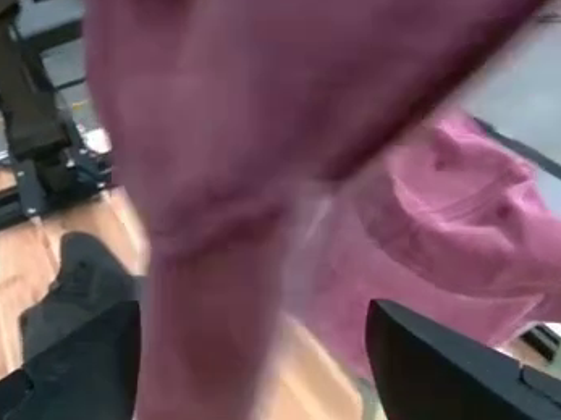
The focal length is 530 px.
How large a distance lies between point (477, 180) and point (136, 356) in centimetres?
32.4

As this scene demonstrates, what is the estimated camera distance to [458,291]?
12.94 inches

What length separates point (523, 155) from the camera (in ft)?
7.188

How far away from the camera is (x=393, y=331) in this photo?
95 millimetres

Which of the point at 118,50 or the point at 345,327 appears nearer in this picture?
the point at 118,50

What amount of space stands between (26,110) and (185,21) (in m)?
0.616

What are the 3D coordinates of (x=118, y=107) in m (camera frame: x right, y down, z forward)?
(-0.042, -0.026, 0.131)

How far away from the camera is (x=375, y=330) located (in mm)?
102

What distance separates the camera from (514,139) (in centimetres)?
227.2

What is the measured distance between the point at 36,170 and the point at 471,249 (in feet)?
2.067

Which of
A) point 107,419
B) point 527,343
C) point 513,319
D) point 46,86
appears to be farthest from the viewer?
point 46,86

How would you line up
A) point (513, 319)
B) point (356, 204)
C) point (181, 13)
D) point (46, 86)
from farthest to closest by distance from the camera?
point (46, 86), point (356, 204), point (513, 319), point (181, 13)

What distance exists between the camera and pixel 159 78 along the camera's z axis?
12.2 centimetres

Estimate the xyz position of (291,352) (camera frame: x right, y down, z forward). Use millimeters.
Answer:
(11, 152, 557)

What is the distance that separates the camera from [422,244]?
34.2cm

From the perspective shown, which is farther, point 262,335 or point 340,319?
point 340,319

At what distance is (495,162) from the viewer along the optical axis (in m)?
0.382

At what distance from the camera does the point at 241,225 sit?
0.117 meters

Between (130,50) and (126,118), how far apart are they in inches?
0.65

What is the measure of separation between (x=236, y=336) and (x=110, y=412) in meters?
0.050

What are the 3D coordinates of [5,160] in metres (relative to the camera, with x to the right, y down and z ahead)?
(-0.473, -0.086, 0.850)

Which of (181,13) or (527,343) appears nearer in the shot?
(181,13)

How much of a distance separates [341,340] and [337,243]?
6.4 centimetres
